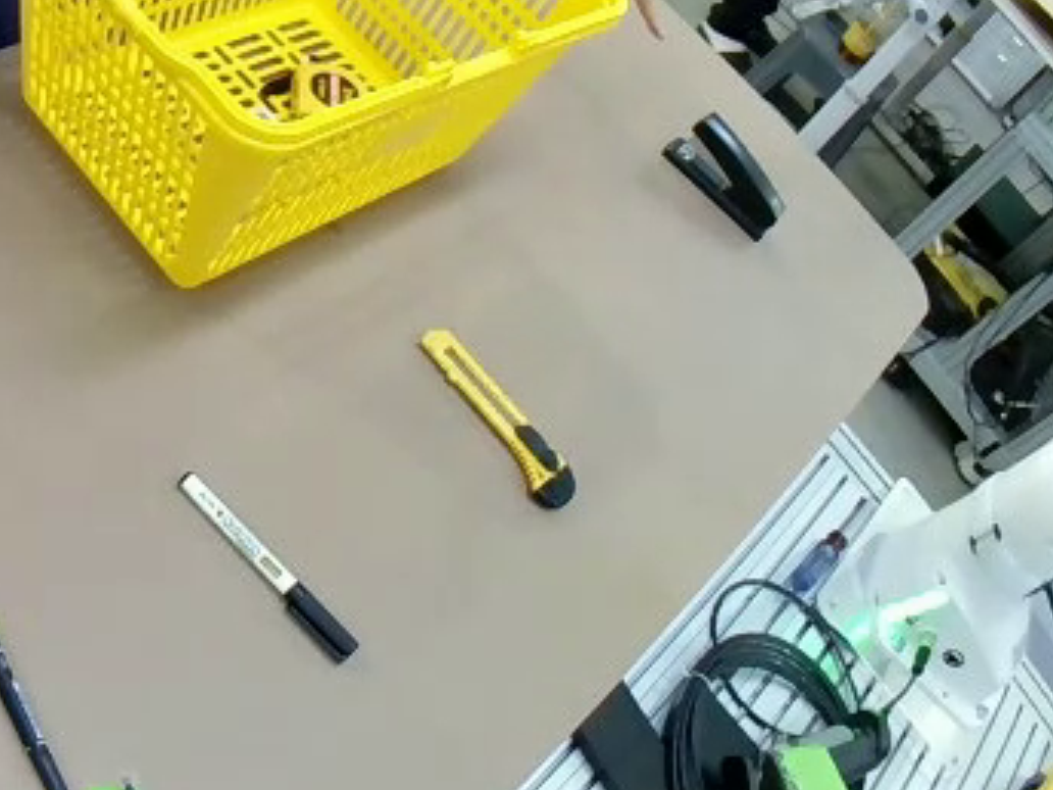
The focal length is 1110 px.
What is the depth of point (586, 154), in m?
0.916
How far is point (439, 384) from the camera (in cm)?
73.2
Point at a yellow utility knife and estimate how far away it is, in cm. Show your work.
Position in the image: (552, 485)
Endpoints: (436, 331), (565, 502)
Apparent size = √((565 - 436)² + (502 - 331)²) = 214 px
True size ≈ 14.3 cm
Depth = focal length · true size / apparent size = 1110 · 14.3 / 214 = 74.2 cm
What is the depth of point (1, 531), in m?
0.568
